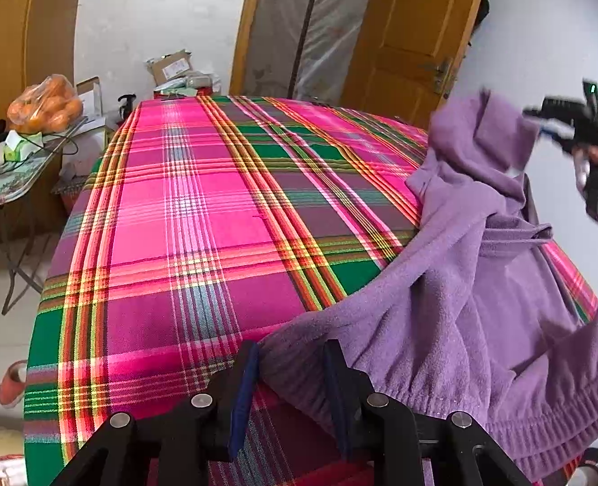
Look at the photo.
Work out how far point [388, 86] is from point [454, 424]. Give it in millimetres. 1642 mm
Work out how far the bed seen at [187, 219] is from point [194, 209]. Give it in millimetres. 14 mm
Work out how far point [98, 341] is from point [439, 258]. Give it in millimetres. 205 mm
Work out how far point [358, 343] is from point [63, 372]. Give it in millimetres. 156 mm
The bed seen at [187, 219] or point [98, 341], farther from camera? The bed seen at [187, 219]
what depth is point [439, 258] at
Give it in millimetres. 163 mm
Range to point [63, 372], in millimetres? 89 mm
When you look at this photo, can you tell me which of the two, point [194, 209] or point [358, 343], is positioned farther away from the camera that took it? Point [194, 209]
